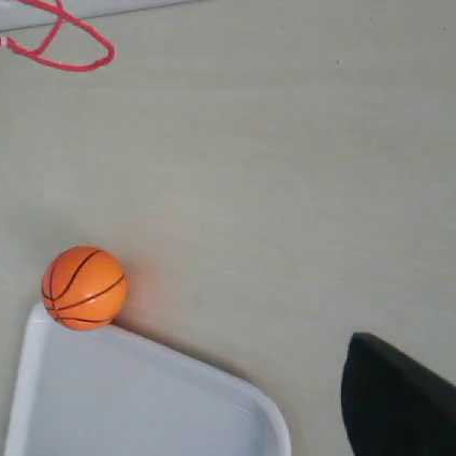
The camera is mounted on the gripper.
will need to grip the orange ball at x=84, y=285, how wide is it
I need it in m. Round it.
About 0.05 m.
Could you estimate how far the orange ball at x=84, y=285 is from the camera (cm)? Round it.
Estimated at 33 cm.
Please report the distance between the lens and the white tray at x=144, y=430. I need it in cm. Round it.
Estimated at 35 cm.
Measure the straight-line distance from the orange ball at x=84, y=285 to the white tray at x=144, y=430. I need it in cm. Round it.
Roughly 11 cm.
